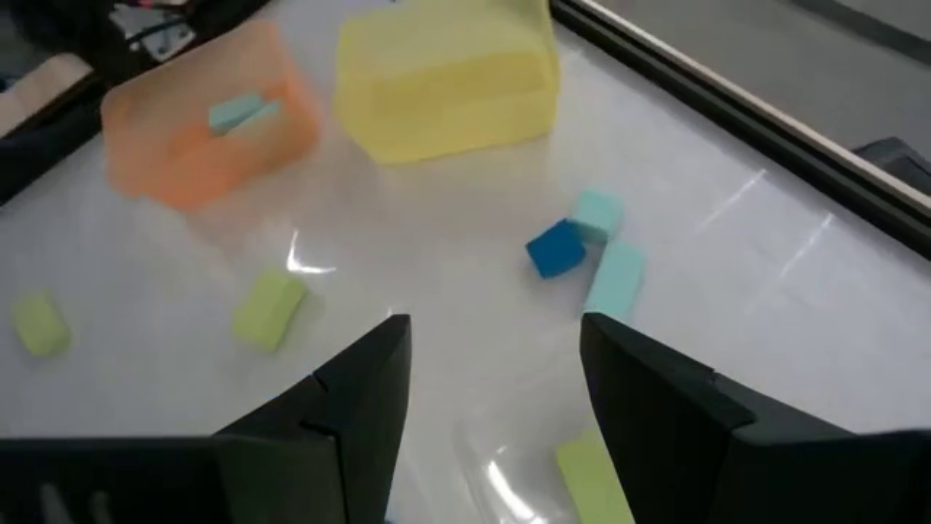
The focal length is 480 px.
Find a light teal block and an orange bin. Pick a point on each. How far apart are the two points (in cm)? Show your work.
Light teal block: pixel (616, 286), depth ≈ 34.5 cm
Orange bin: pixel (179, 166), depth ≈ 42.3 cm
Difference across the image ≈ 38.0 cm
Depth difference = 42.3 − 34.5 = 7.8 cm
Distance = √(difference across the image² + depth difference²) = √(38.0² + 7.8²) = 38.8 cm
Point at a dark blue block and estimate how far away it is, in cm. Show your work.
Location: (557, 249)
Edges: (535, 265), (580, 235)
Span in the image = √((580 − 535)² + (265 − 235)²) = 54 px
Physical span ≈ 4.0 cm
Distance = focal length × physical span / span in the image = 480 × 4.0 / 54 = 35.6 cm
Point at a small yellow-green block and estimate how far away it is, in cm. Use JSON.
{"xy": [44, 332], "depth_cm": 44.0}
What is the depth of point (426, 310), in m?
0.383
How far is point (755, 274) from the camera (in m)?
0.340
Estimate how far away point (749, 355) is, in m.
0.322
